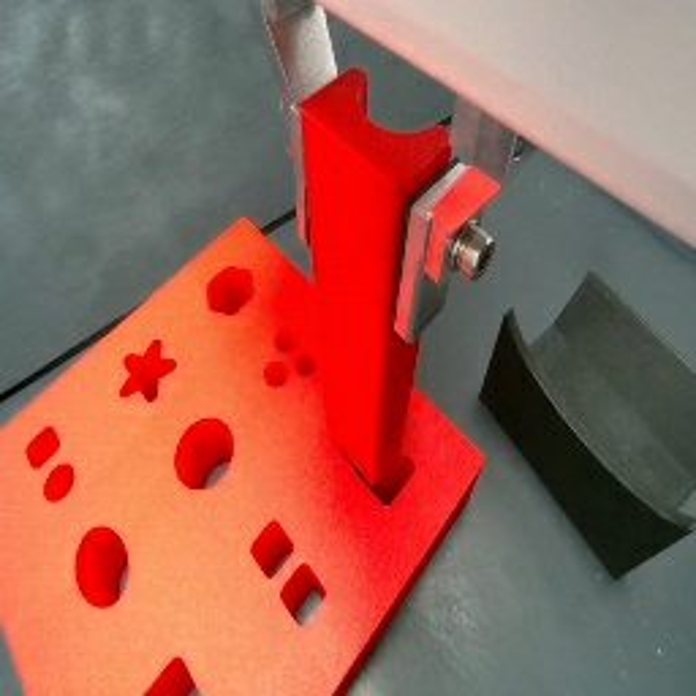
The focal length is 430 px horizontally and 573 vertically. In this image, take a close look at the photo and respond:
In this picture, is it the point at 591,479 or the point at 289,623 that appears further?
the point at 591,479

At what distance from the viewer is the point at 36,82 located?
32.1 cm

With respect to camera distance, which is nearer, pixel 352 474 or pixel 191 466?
pixel 352 474

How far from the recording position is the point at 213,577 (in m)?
0.223

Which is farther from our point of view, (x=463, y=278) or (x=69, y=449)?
(x=463, y=278)

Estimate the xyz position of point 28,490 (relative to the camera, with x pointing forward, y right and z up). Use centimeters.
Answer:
(25.1, -18.5, -6.2)

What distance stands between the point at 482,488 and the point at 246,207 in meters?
0.266

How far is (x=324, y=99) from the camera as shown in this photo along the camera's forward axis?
0.129 m

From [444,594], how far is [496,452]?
0.270ft

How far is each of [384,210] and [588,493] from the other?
0.205m

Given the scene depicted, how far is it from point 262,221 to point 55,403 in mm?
200

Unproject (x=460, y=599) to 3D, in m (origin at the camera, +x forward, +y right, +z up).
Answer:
(0.256, 0.073, -0.113)

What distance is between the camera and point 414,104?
43.4 centimetres

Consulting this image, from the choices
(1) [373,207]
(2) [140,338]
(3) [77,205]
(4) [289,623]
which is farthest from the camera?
(3) [77,205]

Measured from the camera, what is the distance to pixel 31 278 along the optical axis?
33.3 centimetres

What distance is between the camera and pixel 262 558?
24.4 cm

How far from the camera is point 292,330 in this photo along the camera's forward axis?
0.950 feet

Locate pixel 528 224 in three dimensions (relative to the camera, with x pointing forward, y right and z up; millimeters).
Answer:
(388, 173, 87)

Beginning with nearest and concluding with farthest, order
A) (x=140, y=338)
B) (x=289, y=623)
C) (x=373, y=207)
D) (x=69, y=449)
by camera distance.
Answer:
(x=373, y=207), (x=289, y=623), (x=69, y=449), (x=140, y=338)

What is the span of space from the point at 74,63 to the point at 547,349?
1.313 ft

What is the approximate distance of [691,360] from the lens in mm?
317

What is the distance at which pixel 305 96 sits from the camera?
0.435 feet

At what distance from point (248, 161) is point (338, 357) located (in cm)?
25.1
